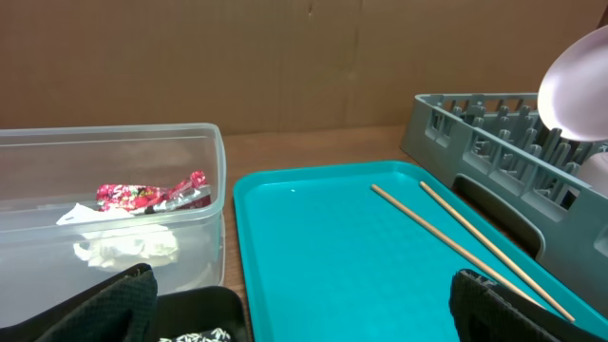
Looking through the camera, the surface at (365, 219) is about 395 mm away.
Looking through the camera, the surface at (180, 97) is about 544 mm away.
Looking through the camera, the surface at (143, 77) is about 512 mm away.
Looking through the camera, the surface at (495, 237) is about 368 mm away.
